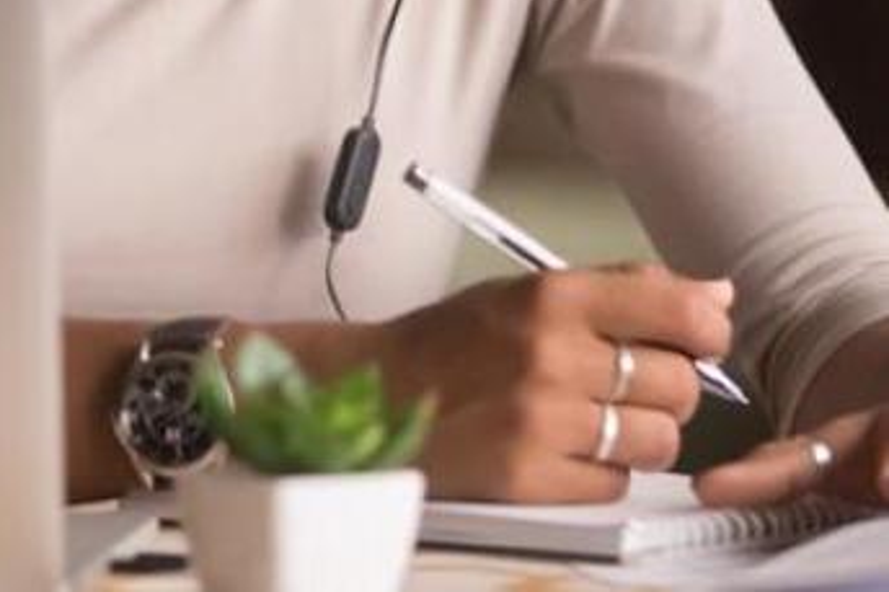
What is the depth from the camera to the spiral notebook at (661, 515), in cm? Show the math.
Edges: (418, 544), (833, 510)
Real size across the line of sight: about 13.1 cm
Size in pixels = sqrt((833 - 418)^2 + (544 - 510)^2) = 416 px
Focal length: about 7070 px
Distance = focal length * real size / size in pixels = 7070 * 13.1 / 416 = 222.6 cm
